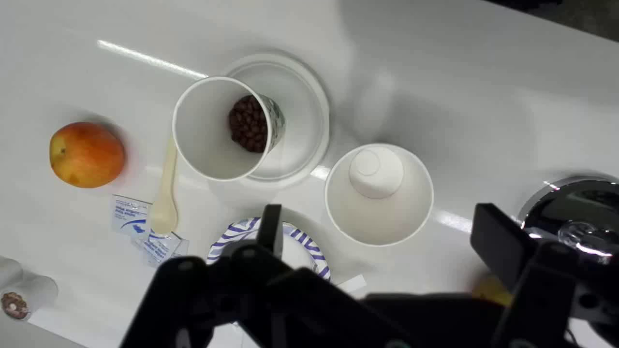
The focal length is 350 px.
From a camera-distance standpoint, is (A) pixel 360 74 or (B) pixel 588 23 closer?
(A) pixel 360 74

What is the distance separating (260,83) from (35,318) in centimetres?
49.3

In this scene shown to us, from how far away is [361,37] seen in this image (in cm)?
37.0

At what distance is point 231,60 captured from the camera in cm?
39.8

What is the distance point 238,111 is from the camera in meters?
0.384

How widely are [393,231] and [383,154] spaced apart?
0.096 metres

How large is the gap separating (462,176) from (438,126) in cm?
6.0

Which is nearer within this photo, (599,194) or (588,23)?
(599,194)

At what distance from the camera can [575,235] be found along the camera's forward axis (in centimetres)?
36.7

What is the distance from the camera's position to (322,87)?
38.7 cm

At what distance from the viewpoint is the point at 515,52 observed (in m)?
0.349

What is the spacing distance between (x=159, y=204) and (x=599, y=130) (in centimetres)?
49.4

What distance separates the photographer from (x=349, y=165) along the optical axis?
1.266 feet

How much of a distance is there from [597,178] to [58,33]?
0.623 m

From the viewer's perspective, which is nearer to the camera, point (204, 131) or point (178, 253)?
point (204, 131)

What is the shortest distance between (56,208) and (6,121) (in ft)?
0.422

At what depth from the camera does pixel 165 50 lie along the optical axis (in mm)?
408

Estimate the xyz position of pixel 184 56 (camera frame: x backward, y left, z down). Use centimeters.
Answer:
(-40.6, 14.5, -13.7)

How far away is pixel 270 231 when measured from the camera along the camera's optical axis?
0.132 metres

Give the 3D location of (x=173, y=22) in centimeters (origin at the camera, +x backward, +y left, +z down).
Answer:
(-40.0, 15.6, -17.3)

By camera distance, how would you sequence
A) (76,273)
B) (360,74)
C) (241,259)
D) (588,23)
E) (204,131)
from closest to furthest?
1. (241,259)
2. (204,131)
3. (360,74)
4. (76,273)
5. (588,23)

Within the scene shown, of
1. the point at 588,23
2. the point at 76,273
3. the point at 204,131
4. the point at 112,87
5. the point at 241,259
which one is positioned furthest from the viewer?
the point at 588,23

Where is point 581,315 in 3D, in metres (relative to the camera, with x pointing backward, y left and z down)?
(-0.116, -0.088, 0.046)
